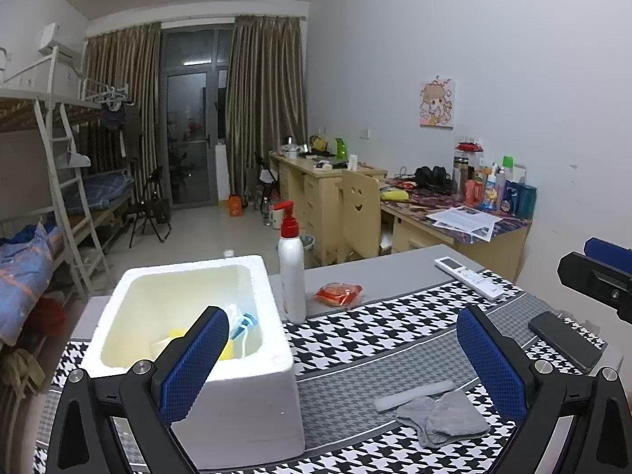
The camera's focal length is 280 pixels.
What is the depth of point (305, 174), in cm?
219.6
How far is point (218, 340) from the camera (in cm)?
9.4
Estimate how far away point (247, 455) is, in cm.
18.4
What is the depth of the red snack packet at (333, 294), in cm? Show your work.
Actual size ≈ 7.7 cm
Edge pixels: (316, 292), (357, 297)
Size in pixels = √((357 - 316)² + (297 - 292)²) = 41 px
Depth = focal length × actual size / size in pixels = 280 × 7.7 / 41 = 52.6 cm
